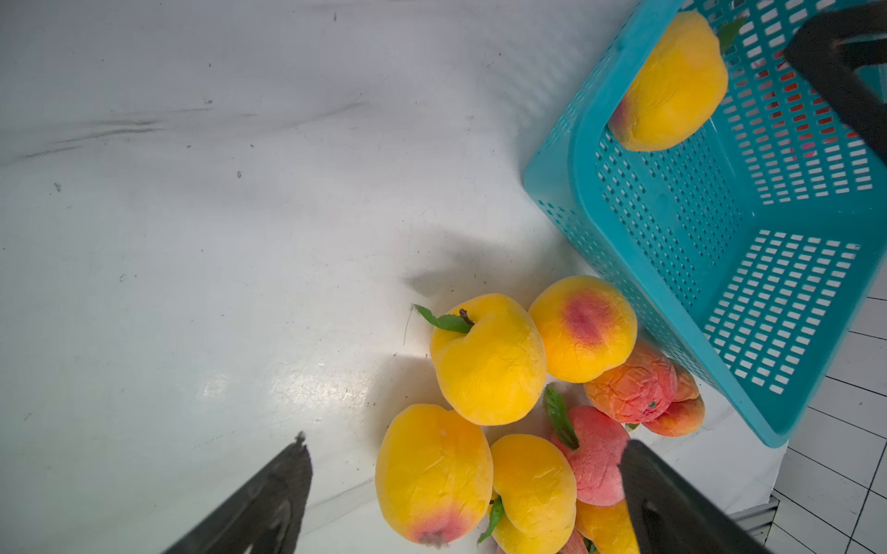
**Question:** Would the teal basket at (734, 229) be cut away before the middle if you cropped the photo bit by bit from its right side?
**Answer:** yes

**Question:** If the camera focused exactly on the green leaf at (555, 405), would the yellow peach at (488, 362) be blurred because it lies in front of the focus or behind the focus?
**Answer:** in front of the focus

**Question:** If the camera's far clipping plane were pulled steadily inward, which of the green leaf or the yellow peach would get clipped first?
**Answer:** the green leaf

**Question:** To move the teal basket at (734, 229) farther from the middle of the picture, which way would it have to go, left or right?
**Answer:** right

